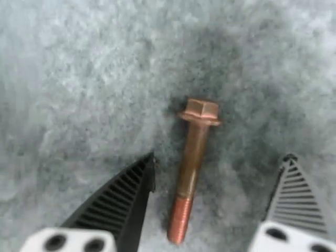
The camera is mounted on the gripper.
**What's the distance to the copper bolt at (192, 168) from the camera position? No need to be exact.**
117 mm

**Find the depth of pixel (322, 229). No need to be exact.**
70 mm

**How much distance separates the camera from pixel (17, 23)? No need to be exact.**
117 mm

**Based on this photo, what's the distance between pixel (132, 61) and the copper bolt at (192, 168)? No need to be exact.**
61 mm

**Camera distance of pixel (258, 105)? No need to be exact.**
117 mm

